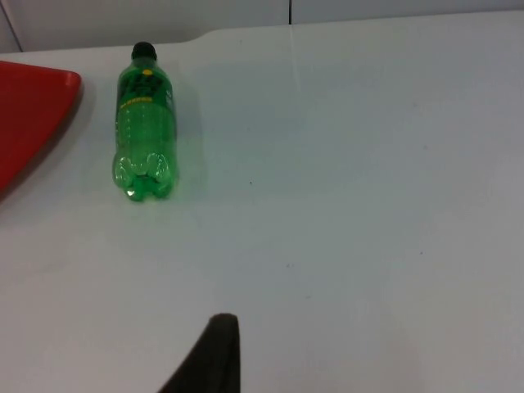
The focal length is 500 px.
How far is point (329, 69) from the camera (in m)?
0.656
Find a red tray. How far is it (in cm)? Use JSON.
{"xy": [37, 94], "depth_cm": 63.5}
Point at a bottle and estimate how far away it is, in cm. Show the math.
Pixel: (144, 163)
Edges: (116, 121), (175, 121)
Size in the image = 175 − 116 = 59 px
Actual size ≈ 6.1 cm
Depth = focal length × actual size / size in the image = 500 × 6.1 / 59 = 51.7 cm
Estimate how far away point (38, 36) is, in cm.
72.2
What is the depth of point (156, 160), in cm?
49.3
